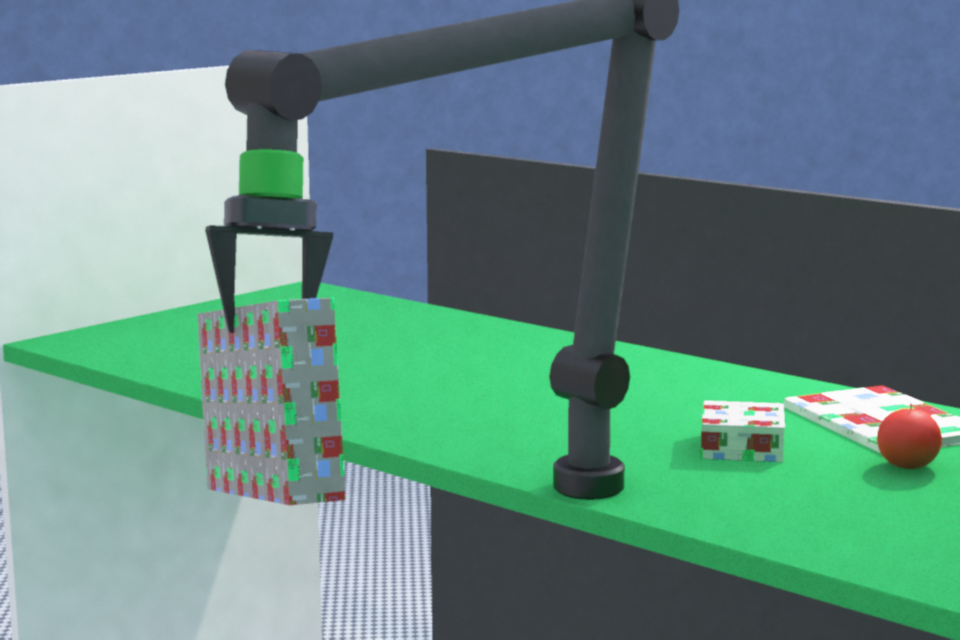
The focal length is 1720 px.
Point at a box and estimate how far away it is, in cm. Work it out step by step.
Position in the image: (742, 431)
Opposite edges: (701, 430), (783, 433)
Span in the image = √((783 - 701)² + (433 - 430)²) = 82 px
Actual span ≈ 10.4 cm
Distance from the camera = focal length × actual span / span in the image = 1720 × 10.4 / 82 = 218.1 cm
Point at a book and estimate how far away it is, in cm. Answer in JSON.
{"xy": [867, 413], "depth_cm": 238.1}
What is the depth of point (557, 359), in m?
2.08
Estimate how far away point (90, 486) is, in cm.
303.2
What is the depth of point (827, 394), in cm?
247.7
